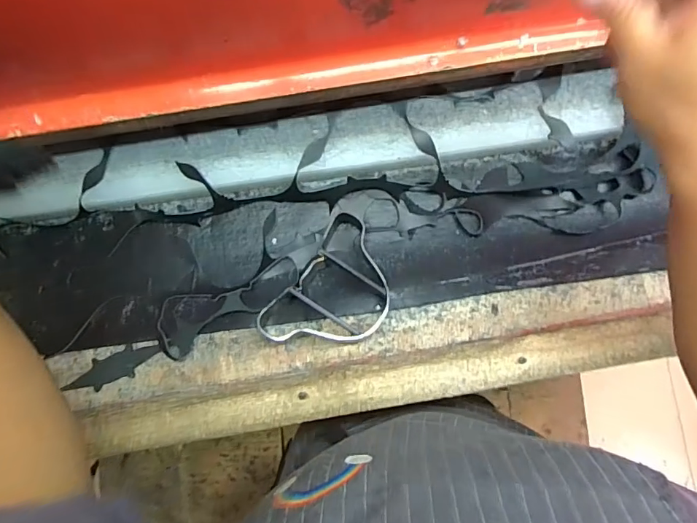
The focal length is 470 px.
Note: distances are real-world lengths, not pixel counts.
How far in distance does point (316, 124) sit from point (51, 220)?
0.984 ft

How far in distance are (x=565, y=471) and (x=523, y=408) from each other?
1.14m

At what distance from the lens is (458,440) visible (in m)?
0.30

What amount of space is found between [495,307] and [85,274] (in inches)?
16.39

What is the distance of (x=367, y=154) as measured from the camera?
46.9cm

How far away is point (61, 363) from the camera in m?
0.46

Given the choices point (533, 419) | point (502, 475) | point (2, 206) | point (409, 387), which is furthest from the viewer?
point (533, 419)

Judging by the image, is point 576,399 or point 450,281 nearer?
point 450,281

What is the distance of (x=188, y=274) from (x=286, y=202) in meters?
0.12

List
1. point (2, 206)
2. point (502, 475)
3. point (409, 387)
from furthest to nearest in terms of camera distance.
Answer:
point (2, 206)
point (409, 387)
point (502, 475)

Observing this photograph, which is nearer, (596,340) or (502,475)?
(502,475)

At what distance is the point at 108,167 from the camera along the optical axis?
1.524 feet

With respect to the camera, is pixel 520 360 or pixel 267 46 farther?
pixel 267 46

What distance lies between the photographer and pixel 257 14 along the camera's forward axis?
48.5cm

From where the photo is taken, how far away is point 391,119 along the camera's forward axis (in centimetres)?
47.0

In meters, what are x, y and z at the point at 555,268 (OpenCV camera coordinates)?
(0.206, 0.007, 0.468)

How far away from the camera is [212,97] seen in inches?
16.27

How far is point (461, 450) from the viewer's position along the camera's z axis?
287 mm

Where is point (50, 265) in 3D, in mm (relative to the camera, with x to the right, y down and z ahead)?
(-300, 4, 481)

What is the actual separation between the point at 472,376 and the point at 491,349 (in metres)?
0.03

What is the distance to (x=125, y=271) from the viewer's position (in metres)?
0.49

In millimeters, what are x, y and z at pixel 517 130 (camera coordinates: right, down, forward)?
(169, -130, 468)

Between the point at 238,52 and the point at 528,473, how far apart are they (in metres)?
0.47
